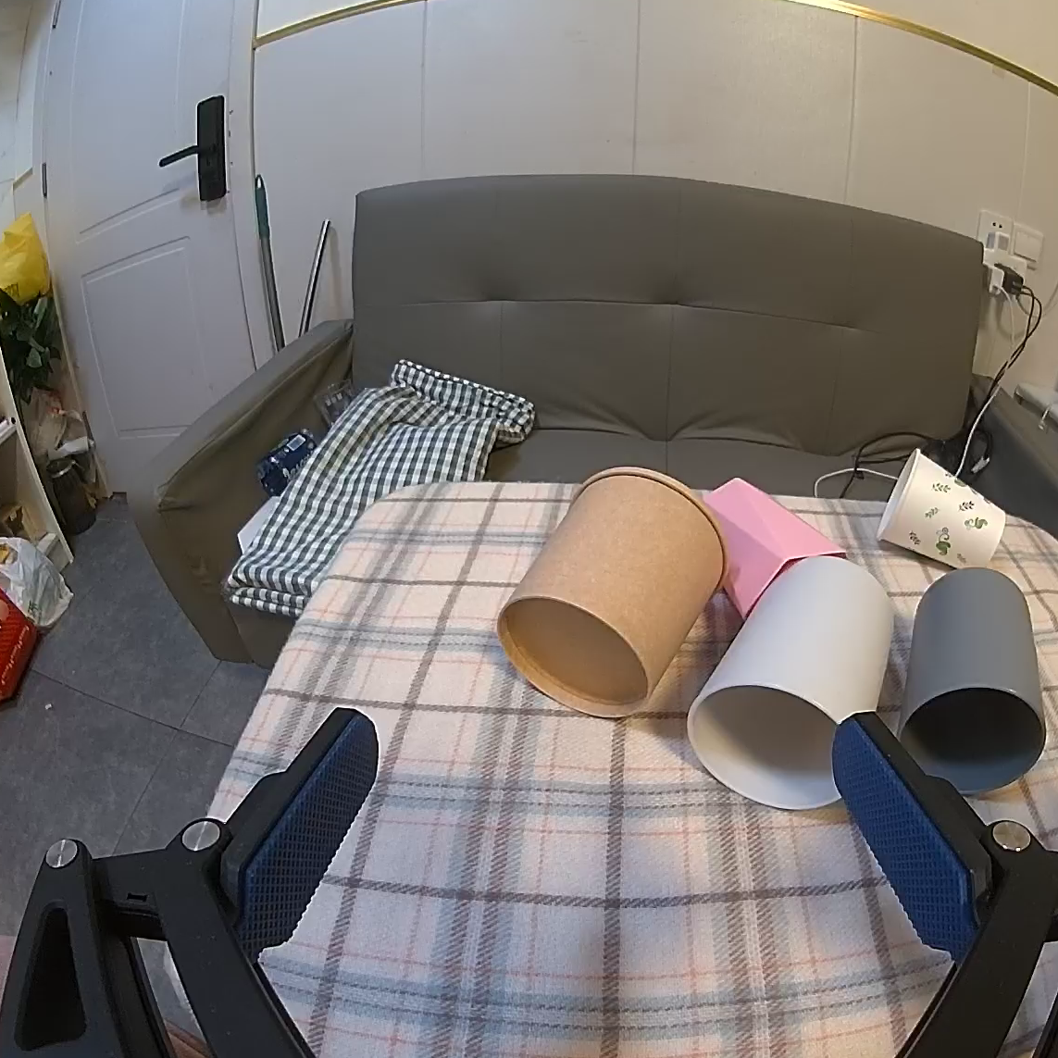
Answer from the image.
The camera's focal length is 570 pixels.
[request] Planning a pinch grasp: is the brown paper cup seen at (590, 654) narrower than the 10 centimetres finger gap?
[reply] Yep.
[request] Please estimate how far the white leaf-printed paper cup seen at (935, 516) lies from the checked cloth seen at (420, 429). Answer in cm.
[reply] Somewhere around 67.9 centimetres.
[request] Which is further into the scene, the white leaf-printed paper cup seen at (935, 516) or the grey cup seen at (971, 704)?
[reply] The white leaf-printed paper cup sits farther back.
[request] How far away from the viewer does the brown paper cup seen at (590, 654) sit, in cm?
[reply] Around 25.5 centimetres.
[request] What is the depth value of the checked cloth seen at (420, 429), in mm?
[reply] 782 millimetres.
